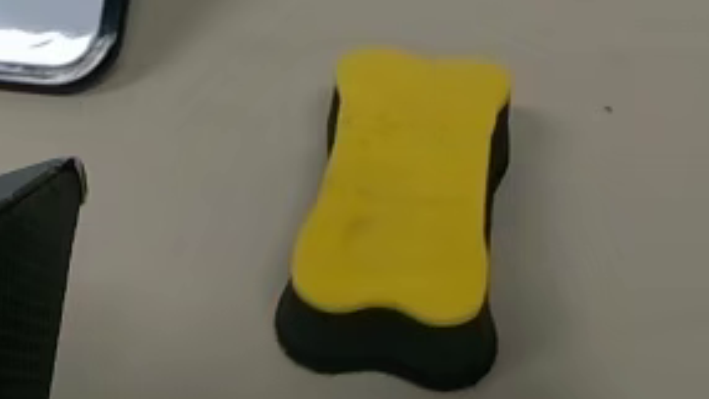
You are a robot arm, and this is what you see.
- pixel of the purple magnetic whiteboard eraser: not in frame
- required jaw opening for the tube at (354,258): not found
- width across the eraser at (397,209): 3 centimetres
